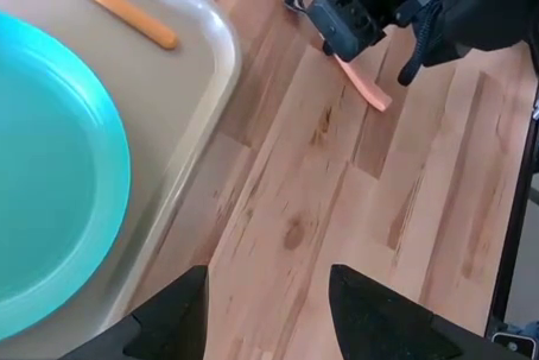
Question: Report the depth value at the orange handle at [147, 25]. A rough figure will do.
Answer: 35 cm

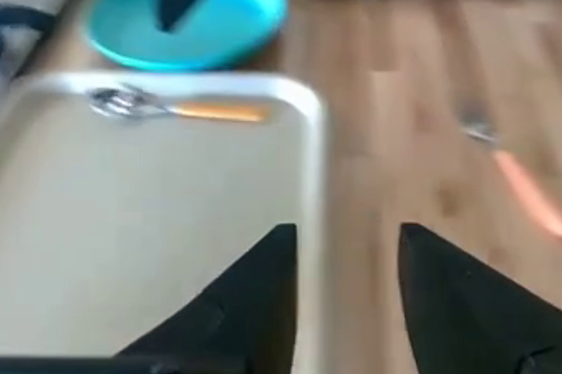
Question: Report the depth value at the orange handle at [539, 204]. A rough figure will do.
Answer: 50 cm

